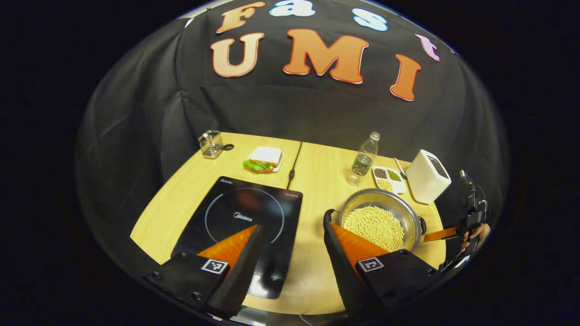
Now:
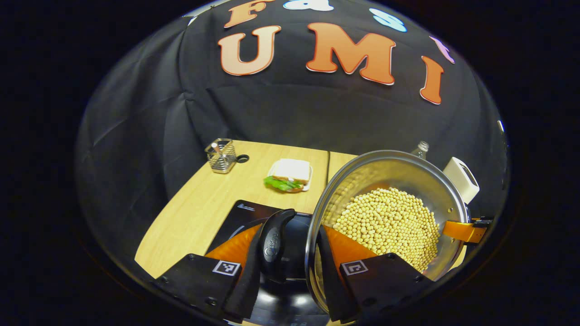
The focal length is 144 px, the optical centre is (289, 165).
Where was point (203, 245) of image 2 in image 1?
[190, 213]
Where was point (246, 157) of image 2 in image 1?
[232, 146]
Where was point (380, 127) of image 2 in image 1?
[349, 121]
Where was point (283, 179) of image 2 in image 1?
[257, 162]
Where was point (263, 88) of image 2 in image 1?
[247, 88]
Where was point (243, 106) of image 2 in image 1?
[230, 103]
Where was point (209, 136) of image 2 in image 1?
[201, 129]
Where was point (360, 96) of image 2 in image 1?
[329, 94]
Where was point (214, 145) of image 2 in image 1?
[205, 135]
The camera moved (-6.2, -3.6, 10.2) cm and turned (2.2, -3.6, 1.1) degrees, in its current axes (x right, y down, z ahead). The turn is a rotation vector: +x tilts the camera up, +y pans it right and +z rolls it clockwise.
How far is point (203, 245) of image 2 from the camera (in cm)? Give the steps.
Same point in image 1: (190, 213)
Lens distortion: too large to triangulate
Depth ≈ 23.5 cm
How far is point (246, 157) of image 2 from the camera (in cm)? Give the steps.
Same point in image 1: (232, 146)
Lens distortion: small
With the camera's turn undone = (232, 146) rotated by (-2.2, 3.6, -1.1) degrees = (242, 153)
Disparity in x = 242 - 246 = -4 px, too small to triangulate
Depth ≈ 54.1 cm
